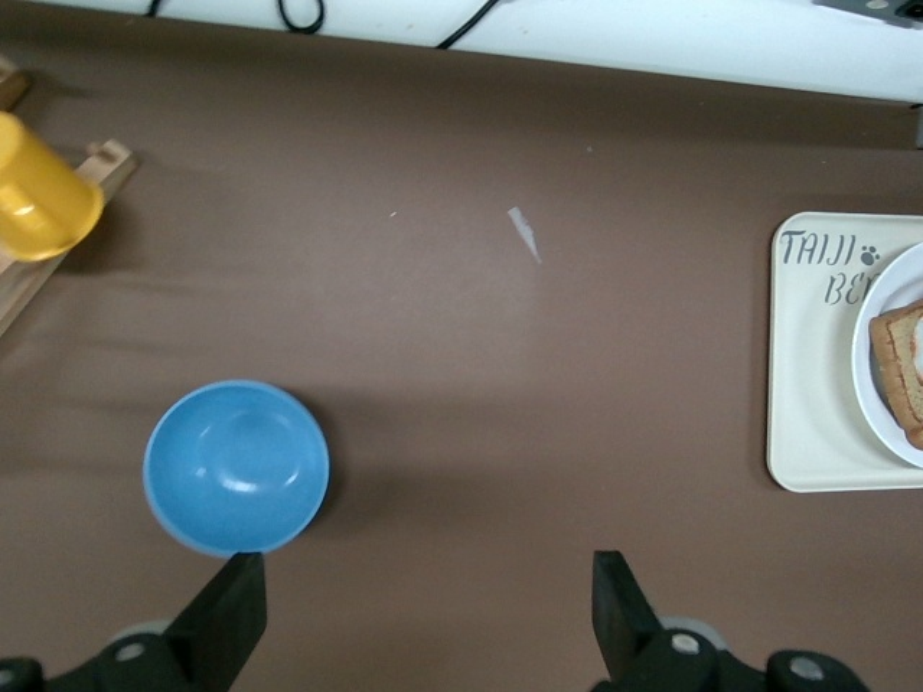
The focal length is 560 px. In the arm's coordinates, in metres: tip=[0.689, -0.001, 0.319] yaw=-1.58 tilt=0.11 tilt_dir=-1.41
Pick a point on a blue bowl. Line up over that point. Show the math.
Blue bowl: at (235, 460)
Spot straight below the gripper: (413, 399)
Error right in the image ≈ -0.147 m
Error up in the image ≈ -0.041 m
Image right, in the arm's axes = (cos(yaw), sin(yaw)) = (cos(-1.58), sin(-1.58)) = (-0.009, -1.000)
Image up, in the arm's axes = (-sin(yaw), cos(yaw)) = (1.000, -0.009)
Move = error right × image right + error up × image up = -0.147 × (-0.009, -1.000) + (-0.041) × (1.000, -0.009) = (-0.040, 0.147) m
Goal = tip + move = (0.689, -0.001) + (-0.040, 0.147) = (0.649, 0.146) m
Length of the move = √((-0.040)² + 0.147²) = 0.152 m
Already lined up (within 0.02 m)? 0.152 ≥ 0.02, so no
